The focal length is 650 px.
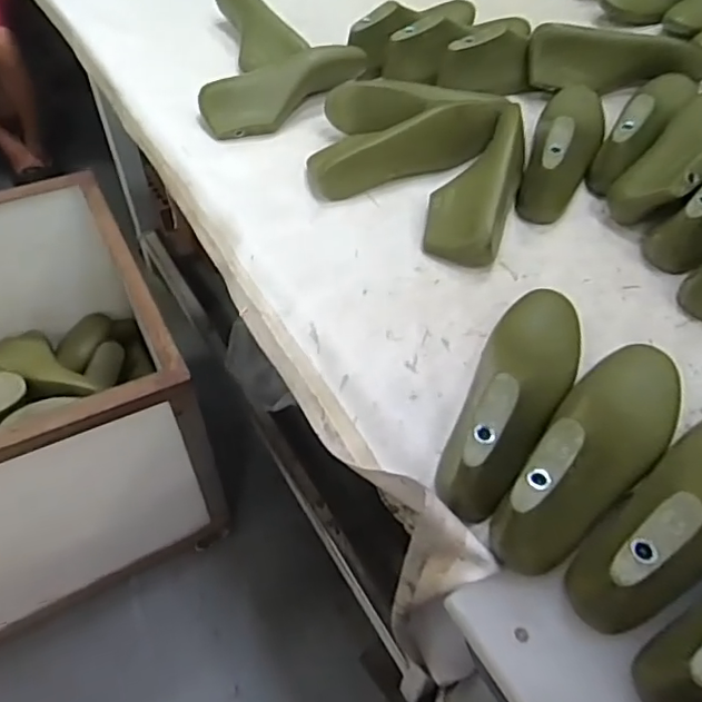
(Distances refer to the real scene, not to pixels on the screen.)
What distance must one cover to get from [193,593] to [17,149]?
1.447m

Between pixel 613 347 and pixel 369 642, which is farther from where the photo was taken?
pixel 369 642

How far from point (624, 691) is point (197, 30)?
3.590 feet

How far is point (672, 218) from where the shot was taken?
740 millimetres

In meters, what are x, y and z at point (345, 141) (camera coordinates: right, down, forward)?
(-0.008, -0.288, 0.871)

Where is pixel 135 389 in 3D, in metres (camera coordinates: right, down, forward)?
(-0.282, 0.050, 0.831)

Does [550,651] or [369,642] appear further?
[369,642]

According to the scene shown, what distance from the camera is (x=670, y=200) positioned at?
74.2cm

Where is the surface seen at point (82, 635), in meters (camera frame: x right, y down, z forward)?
(-0.531, 0.556, 1.298)

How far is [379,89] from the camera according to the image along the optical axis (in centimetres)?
83.7

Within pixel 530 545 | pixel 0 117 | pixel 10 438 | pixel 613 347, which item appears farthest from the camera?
pixel 0 117

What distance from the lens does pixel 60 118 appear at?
1.941 metres

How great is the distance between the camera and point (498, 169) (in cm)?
75.3

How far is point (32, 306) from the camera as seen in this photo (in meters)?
1.271

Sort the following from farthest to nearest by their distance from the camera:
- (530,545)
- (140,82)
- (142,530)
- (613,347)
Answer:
1. (142,530)
2. (140,82)
3. (613,347)
4. (530,545)

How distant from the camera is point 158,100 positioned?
37.39 inches

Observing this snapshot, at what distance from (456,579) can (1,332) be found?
3.561 ft

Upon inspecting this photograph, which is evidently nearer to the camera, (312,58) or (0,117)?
(312,58)

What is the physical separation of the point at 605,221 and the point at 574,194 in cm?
5.0

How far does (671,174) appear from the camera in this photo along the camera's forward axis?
753 mm

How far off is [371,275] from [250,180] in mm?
224

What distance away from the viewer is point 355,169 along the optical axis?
32.05 inches

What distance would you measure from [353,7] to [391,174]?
53.9 centimetres
